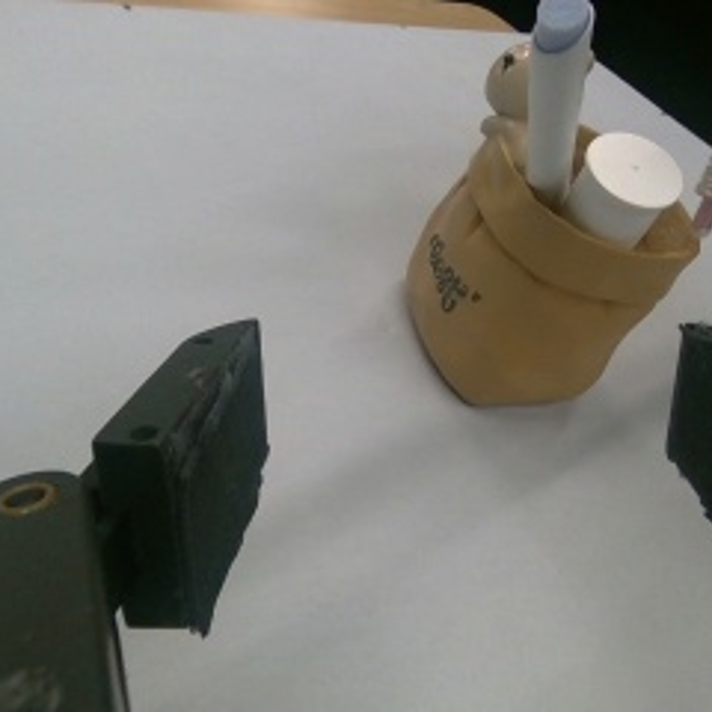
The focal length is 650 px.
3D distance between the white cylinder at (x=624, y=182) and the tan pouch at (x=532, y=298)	4.2 cm
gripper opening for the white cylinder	2.4 cm
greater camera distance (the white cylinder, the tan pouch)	The tan pouch
